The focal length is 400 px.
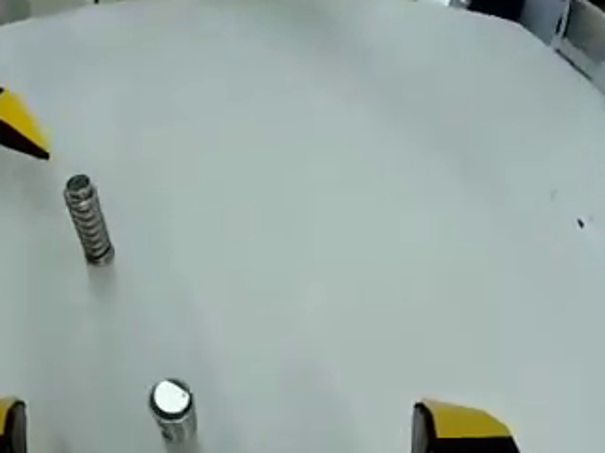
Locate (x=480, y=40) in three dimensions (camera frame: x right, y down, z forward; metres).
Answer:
(0.346, -0.333, 0.628)

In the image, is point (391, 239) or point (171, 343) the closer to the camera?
point (171, 343)

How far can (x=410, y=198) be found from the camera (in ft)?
0.952

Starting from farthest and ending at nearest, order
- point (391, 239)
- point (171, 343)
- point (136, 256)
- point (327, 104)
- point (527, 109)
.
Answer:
point (527, 109), point (327, 104), point (391, 239), point (136, 256), point (171, 343)

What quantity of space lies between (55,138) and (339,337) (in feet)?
0.786

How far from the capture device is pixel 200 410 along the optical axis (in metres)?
0.163

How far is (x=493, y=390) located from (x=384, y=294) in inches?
3.64

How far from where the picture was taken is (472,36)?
62.6 cm

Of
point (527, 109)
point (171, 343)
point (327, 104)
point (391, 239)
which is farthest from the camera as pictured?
point (527, 109)

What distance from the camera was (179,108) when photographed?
0.977 feet

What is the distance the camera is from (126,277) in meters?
0.196

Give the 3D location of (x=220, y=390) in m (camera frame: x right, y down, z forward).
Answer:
(-0.035, 0.076, 0.172)

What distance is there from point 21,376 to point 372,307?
0.190 meters

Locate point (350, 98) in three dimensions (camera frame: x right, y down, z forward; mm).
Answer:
(49, -118, 361)

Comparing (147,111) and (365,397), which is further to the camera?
(147,111)

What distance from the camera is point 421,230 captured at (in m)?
0.272

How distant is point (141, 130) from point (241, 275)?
14.2cm

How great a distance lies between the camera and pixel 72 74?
30.4 centimetres

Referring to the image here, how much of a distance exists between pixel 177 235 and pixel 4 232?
109 mm

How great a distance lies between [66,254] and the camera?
0.194m

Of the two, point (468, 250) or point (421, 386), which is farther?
point (468, 250)

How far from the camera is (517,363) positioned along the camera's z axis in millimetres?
222

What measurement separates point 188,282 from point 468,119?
13.70 inches
